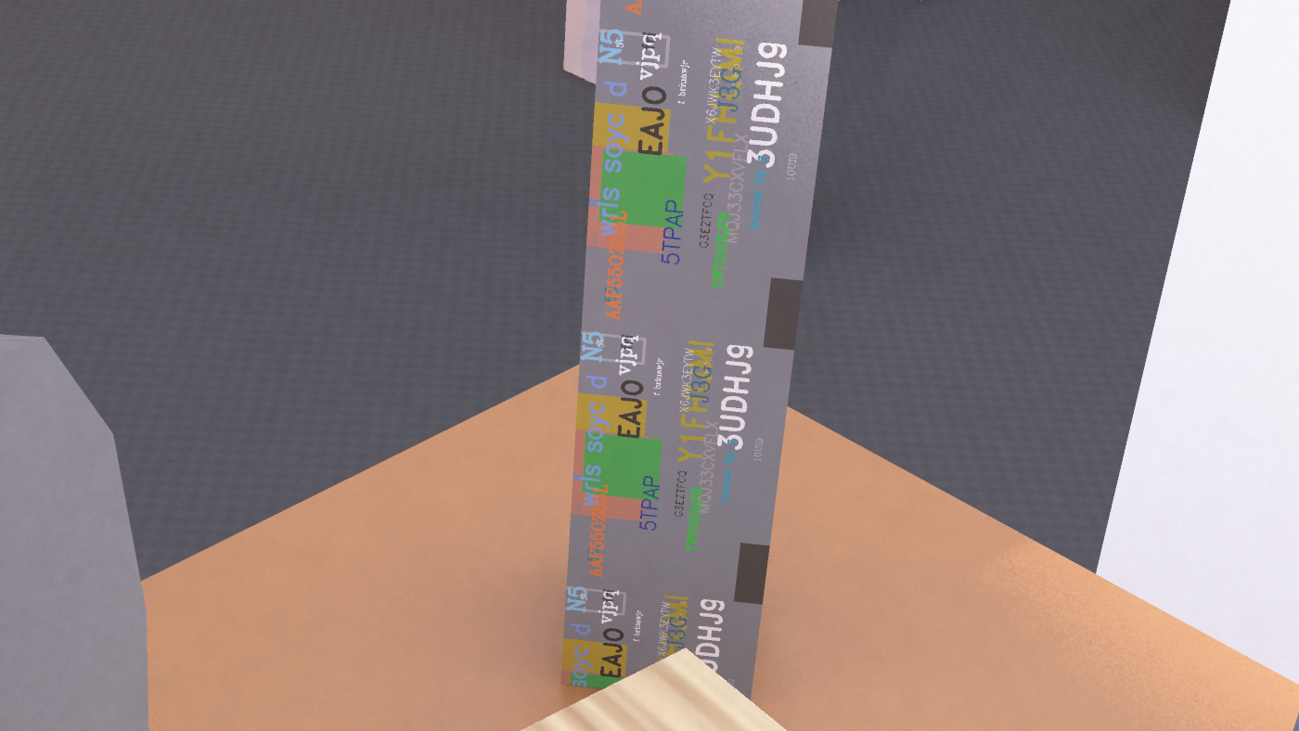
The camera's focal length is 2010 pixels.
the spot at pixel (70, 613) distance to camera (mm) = 155
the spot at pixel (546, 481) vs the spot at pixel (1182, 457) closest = spot at pixel (546, 481)
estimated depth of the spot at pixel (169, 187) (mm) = 2133
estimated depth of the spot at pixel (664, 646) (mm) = 414
